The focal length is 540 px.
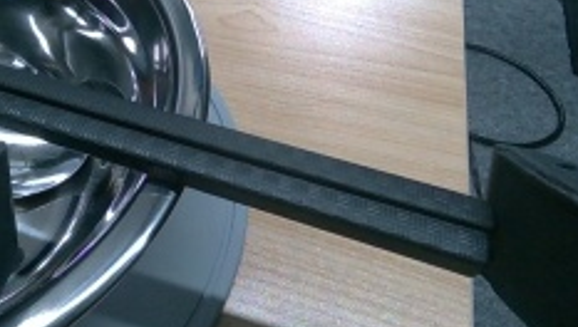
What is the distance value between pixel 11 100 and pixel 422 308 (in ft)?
0.363

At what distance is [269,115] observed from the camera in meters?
0.172

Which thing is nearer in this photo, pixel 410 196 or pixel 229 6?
pixel 410 196

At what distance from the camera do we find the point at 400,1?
215 mm

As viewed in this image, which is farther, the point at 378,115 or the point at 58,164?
the point at 378,115

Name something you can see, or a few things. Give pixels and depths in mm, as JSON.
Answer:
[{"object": "thin black stick", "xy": [169, 144], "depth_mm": 85}, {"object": "grey round disc", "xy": [169, 318], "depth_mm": 127}]

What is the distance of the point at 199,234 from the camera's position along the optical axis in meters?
0.140

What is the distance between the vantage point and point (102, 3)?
0.136 metres

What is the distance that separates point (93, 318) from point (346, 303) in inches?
2.46

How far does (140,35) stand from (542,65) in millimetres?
1190

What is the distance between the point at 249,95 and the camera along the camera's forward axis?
17.5 cm

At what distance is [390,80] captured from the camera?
0.623 feet

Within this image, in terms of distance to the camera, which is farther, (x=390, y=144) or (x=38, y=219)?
(x=390, y=144)

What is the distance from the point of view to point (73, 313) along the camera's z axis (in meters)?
0.079

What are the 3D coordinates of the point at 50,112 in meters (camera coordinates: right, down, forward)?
(-0.041, -0.009, 0.087)

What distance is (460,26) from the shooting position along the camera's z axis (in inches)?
8.37

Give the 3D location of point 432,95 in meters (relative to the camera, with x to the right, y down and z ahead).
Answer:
(0.047, -0.023, 0.189)
